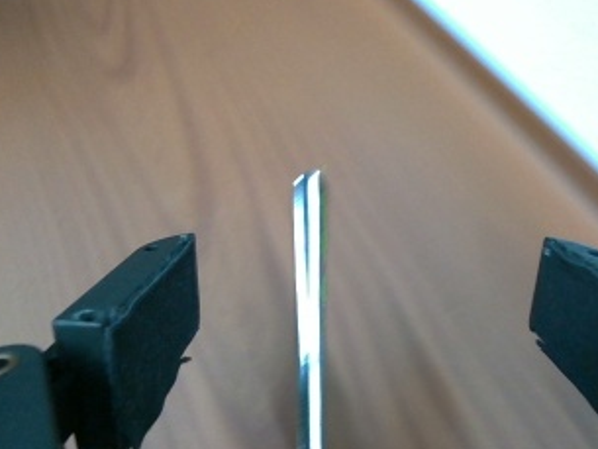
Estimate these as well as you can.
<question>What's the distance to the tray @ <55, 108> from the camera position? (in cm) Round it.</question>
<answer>20 cm</answer>
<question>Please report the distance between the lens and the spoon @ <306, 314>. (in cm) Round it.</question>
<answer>14 cm</answer>
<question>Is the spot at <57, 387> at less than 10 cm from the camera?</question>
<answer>yes</answer>
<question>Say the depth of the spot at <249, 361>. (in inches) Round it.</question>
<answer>5 in</answer>
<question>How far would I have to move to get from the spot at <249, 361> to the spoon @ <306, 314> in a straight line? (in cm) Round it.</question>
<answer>2 cm</answer>
